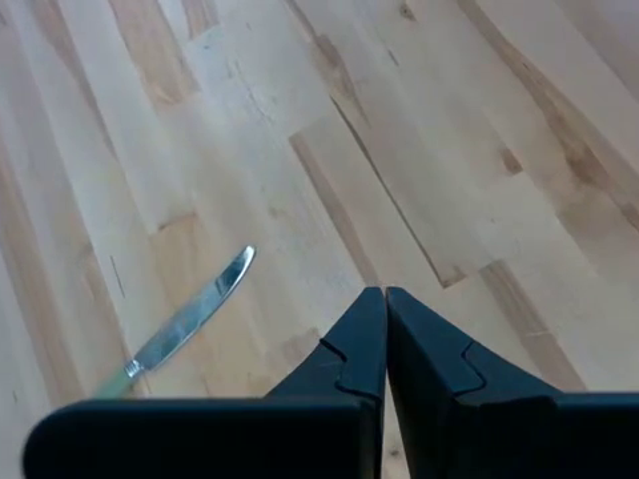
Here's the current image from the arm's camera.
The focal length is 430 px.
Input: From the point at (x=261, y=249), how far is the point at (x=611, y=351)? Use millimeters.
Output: 237
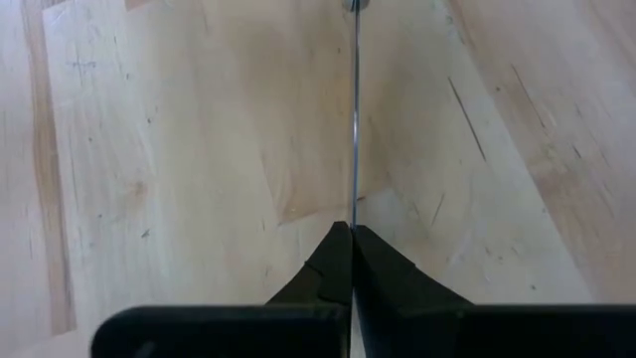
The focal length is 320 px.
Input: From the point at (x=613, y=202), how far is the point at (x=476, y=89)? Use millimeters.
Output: 50
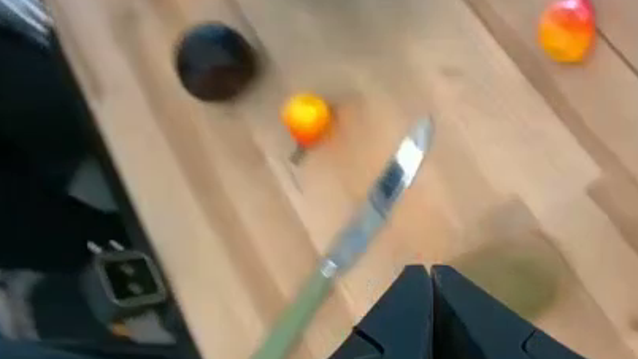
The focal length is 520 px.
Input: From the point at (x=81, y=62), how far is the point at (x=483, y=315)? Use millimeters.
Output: 548
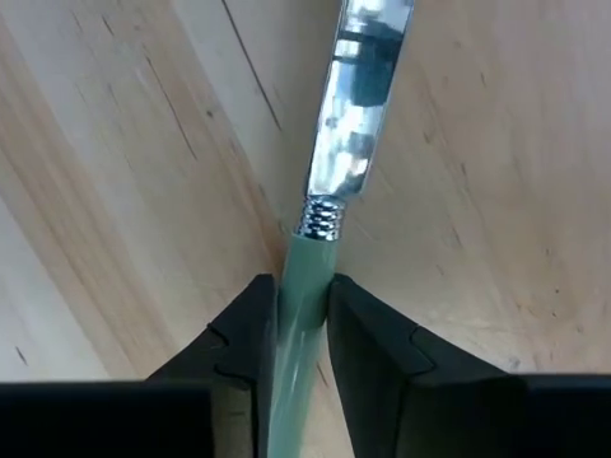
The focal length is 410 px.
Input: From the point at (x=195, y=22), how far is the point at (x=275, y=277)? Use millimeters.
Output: 59
